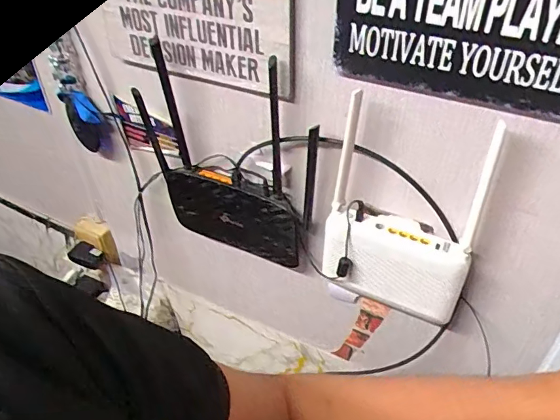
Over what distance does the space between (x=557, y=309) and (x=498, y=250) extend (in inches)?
4.06

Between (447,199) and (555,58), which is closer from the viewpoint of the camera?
(555,58)

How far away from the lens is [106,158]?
906mm

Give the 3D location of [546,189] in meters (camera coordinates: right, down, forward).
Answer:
(0.288, -0.022, 0.516)

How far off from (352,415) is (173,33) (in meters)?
0.54

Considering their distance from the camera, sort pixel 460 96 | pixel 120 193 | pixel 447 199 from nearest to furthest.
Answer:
pixel 460 96 < pixel 447 199 < pixel 120 193

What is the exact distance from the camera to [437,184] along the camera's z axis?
0.58 metres

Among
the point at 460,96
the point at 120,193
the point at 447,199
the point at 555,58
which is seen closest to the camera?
the point at 555,58

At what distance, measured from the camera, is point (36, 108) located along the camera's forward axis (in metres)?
1.02

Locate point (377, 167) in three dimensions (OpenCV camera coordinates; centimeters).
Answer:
(12.3, -5.4, 60.2)

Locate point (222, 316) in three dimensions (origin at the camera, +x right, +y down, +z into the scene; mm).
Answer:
(-118, 219, 986)

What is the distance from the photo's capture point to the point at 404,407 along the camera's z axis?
0.36 metres

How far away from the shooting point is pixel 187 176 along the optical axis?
0.77 metres

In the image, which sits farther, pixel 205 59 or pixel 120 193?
pixel 120 193

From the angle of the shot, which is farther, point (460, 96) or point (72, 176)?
point (72, 176)

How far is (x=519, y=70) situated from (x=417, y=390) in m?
0.30

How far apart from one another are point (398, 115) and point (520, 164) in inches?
5.54

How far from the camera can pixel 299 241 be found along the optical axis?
724mm

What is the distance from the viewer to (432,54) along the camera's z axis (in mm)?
479

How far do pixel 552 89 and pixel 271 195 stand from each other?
37.2 centimetres

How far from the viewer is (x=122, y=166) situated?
0.89 m

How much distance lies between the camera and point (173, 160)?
79.1cm

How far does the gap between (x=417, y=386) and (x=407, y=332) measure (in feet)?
1.25
